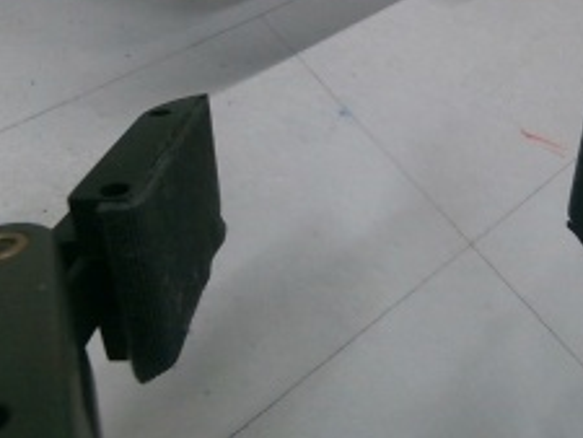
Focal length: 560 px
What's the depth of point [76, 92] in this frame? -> 15.8 cm
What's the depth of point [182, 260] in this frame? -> 9.1 cm
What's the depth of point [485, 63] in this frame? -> 16.8 cm
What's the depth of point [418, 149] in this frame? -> 15.3 cm
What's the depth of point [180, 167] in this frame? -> 9.2 cm
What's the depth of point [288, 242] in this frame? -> 14.0 cm
